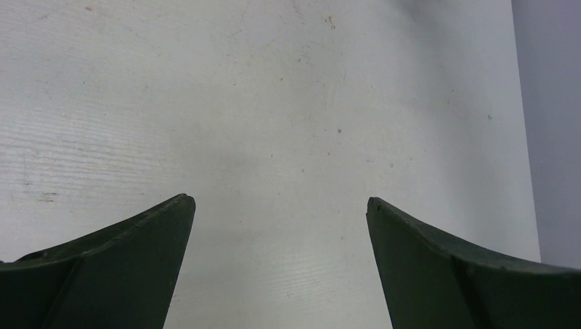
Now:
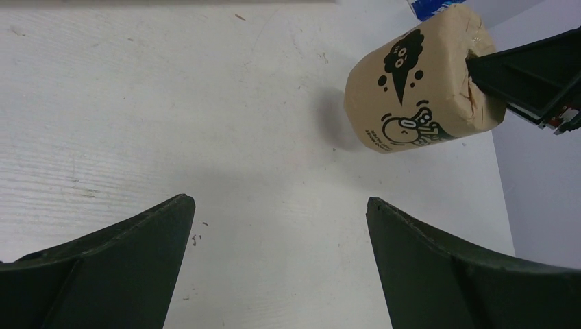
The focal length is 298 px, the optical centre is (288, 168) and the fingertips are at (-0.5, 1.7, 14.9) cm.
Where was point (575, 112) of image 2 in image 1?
out of view
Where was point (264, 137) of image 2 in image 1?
[257, 120]
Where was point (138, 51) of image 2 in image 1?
[99, 22]
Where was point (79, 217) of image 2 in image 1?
[35, 225]
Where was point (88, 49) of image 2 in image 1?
[34, 23]
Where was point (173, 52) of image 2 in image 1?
[144, 22]
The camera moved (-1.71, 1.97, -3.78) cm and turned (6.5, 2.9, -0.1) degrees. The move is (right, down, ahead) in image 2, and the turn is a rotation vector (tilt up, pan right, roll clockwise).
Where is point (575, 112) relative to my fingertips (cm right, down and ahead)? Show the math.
Match in image 1: out of view, so can't triangulate
Estimated depth ≈ 21.4 cm
Right of the camera ≈ 21.0 cm
Down from the camera ≈ -4.1 cm
Offset = (right, down, depth) - fingertips = (21.0, -4.1, 21.4) - (-0.5, 1.7, 14.9) = (21.5, -5.8, 6.5) cm
Would closing now pinch that exact spot? no
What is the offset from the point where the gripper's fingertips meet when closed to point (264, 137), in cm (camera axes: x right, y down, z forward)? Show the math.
Match in image 1: (257, 120)
Lens distortion: small
Corrected for the turn = (257, 120) rotated by (-6.5, -2.9, 0.1) degrees = (242, 154)
Parallax in x = 242 - 264 = -22 px
Pixels from centre = 242 - 288 = -46 px
Depth = (focal length · move right - pixels from centre · move ahead) / parallax = (298 · (-1.71) - (-46) · (-3.78)) / (-22) = (-509.58 - 173.88) / (-22) = -683.46 / (-22) = 31.1 cm
Right of the camera = (x - centre x) · depth / focal length = (264 - 288) · 31.1 / 298 = -2.5 cm
Down from the camera = (y - centre y) · depth / focal length = (137 - 168) · 31.1 / 298 = -3.2 cm
Offset = (right, down, depth) - fingertips = (-2.5, -3.2, 31.1) - (-0.5, 1.7, 14.9) = (-2.0, -4.9, 16.2) cm
Would closing now pinch that exact spot? no
